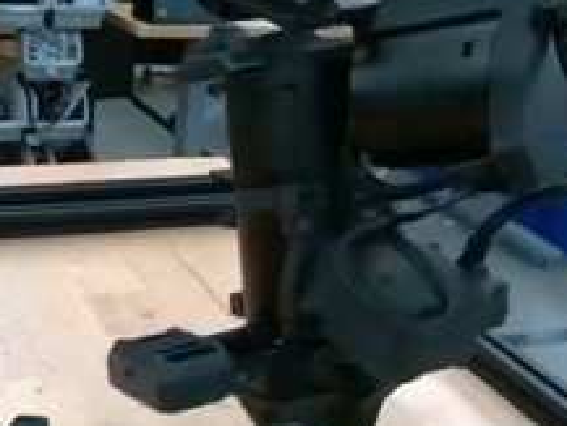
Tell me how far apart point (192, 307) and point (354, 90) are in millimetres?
290

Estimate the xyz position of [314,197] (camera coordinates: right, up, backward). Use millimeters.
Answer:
(10, 6, -343)

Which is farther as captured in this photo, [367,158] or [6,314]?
[6,314]

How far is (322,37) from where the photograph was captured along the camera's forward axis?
0.340 metres

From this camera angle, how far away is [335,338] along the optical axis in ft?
1.116

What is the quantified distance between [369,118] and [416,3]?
42 millimetres

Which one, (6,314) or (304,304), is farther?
(6,314)

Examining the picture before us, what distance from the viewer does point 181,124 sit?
2.779m

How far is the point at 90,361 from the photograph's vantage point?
0.496 meters

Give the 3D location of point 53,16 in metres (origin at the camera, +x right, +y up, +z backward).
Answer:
(-0.568, 0.490, -2.099)

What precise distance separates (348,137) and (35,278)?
32.8 cm

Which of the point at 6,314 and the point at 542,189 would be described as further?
the point at 6,314

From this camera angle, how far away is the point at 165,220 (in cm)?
71.3

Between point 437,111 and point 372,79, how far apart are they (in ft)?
0.087

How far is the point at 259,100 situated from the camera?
34.2 cm

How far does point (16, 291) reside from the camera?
1.860ft

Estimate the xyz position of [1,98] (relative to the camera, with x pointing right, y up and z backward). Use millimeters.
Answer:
(-738, 311, -2186)

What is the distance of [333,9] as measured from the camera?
336 mm

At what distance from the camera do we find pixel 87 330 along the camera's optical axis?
530 mm

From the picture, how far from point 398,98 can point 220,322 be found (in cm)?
28.6

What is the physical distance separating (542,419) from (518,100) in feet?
0.856
